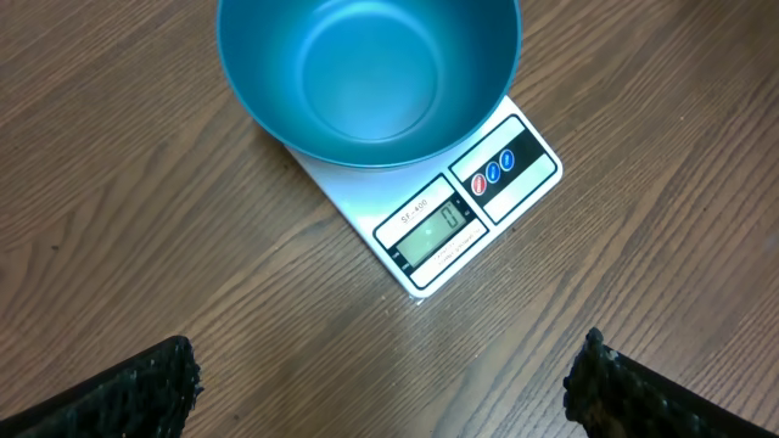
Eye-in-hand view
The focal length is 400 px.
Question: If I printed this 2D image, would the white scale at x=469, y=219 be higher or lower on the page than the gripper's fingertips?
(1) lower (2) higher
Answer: 2

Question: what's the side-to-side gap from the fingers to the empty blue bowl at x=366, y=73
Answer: 0.7 in to the left.

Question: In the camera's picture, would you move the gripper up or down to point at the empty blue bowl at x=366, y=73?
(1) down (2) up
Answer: 2

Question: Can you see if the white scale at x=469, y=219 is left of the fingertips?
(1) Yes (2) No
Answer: 2

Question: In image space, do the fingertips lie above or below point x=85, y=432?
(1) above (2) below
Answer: 1

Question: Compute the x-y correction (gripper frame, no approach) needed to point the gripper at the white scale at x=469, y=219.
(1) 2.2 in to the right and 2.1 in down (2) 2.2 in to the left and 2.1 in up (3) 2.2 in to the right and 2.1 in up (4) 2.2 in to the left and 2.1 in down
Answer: 1

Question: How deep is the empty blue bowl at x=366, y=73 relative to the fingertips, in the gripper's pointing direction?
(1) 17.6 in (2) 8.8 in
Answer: 2

